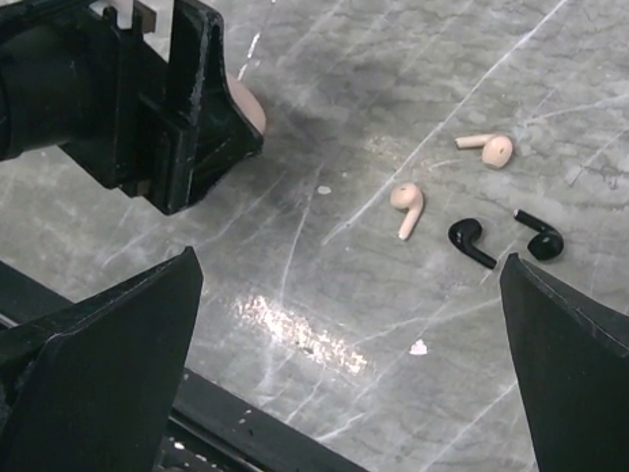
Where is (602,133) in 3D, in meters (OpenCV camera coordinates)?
(0.154, -0.055, 0.269)

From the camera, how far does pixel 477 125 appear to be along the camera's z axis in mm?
293

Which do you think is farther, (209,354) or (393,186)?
(209,354)

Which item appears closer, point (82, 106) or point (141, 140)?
point (82, 106)

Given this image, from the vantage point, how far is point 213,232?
0.343 m

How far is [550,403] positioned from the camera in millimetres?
108

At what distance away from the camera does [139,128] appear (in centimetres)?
25.1

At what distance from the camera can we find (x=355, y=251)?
31.1cm

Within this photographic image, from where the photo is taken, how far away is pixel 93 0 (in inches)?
8.51

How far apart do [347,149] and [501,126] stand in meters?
0.091

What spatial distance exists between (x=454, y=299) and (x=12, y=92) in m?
0.225

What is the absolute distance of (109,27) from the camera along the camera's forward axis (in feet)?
0.702

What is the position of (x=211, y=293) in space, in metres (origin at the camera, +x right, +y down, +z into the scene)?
(-0.063, 0.035, 0.340)

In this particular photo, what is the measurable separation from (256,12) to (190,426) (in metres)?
0.265

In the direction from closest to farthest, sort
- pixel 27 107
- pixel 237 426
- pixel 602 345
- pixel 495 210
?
1. pixel 602 345
2. pixel 27 107
3. pixel 495 210
4. pixel 237 426

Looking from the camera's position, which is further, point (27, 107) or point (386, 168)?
point (386, 168)

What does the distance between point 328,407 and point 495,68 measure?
0.707ft

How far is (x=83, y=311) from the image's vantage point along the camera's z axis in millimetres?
107

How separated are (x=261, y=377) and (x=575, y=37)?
0.871 ft

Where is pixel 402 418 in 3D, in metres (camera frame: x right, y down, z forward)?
(0.049, 0.100, 0.294)

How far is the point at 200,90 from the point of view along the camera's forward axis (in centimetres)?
23.4

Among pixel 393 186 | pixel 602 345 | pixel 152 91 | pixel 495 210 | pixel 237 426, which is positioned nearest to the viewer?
pixel 602 345

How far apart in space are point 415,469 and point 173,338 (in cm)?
20.4
